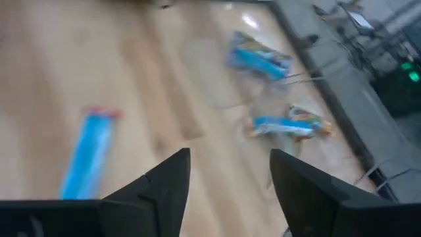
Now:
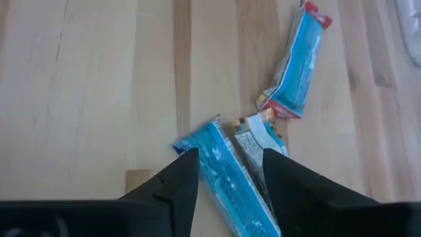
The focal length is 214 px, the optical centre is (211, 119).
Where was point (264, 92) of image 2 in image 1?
hidden
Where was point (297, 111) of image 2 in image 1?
hidden
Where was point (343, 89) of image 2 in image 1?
[150, 159]
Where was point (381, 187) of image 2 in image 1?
[203, 226]
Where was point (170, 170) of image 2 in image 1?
on the gripper
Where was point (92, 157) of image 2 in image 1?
out of view
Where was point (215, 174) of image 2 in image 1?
out of view
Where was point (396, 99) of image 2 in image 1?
[208, 143]
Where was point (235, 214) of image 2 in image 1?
out of view
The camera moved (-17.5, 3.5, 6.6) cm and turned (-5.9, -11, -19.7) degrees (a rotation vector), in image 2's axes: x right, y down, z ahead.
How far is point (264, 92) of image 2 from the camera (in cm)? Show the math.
In image 1: hidden, so can't triangulate
Estimated depth ≈ 17.8 cm
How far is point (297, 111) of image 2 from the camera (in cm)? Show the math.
In image 1: hidden, so can't triangulate
Estimated depth ≈ 18.5 cm
